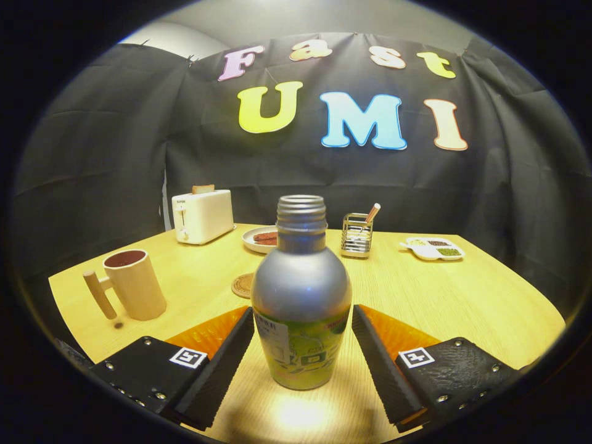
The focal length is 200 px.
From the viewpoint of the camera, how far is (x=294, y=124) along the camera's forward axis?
743 millimetres

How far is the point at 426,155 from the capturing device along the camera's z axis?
2.003ft

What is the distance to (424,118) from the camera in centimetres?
57.7

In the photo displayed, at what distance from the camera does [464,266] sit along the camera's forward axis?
1.082 feet

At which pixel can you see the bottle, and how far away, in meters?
[301,296], 0.094 meters

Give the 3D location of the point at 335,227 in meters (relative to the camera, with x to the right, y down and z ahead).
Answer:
(0.152, 0.023, 0.776)

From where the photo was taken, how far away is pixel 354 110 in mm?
655

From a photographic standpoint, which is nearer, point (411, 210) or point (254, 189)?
point (411, 210)

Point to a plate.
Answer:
(251, 243)

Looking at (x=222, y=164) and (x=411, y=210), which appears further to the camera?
(x=222, y=164)

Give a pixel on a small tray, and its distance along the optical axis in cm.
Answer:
(434, 248), 42.9 cm

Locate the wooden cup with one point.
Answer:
(135,283)

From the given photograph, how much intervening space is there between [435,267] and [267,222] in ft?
2.216

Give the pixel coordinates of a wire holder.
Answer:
(357, 235)

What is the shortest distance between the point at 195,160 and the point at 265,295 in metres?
1.096

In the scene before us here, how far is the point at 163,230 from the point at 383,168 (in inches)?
50.06

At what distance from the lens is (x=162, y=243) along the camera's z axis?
1.883 ft

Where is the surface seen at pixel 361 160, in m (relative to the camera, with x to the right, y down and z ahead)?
(0.239, -0.268, 0.695)

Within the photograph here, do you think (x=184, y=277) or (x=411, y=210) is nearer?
(x=184, y=277)

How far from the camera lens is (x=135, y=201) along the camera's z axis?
2.879 ft

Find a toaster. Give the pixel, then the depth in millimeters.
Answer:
(202, 216), 571 millimeters

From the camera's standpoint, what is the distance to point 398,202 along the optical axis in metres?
0.684

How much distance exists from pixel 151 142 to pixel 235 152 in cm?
62.0
